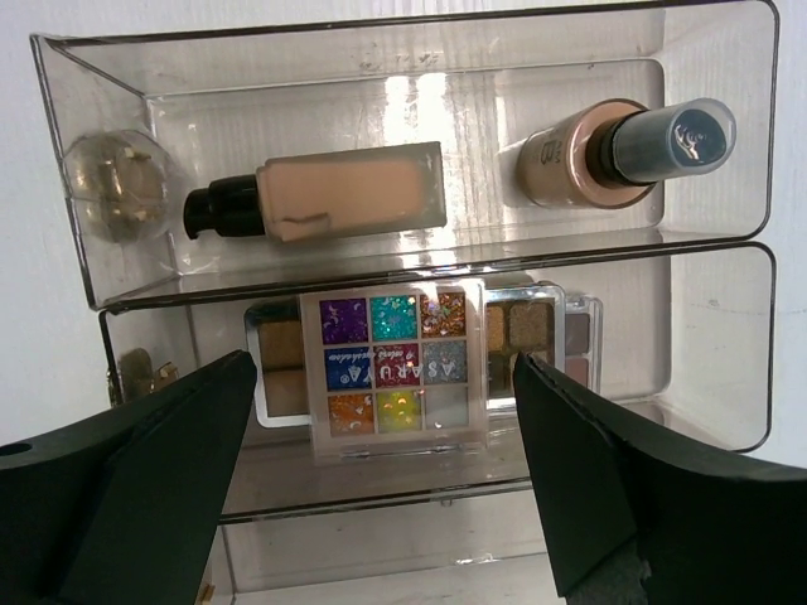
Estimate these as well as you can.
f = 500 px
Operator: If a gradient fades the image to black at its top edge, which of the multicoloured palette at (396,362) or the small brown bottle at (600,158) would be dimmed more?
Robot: The small brown bottle.
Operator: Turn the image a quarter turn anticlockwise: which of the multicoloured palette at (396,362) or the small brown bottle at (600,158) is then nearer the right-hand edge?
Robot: The multicoloured palette.
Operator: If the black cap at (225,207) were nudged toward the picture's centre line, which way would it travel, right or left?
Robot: Right.
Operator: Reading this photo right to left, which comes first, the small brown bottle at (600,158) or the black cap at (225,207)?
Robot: The small brown bottle.
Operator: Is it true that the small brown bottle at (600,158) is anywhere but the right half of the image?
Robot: No.
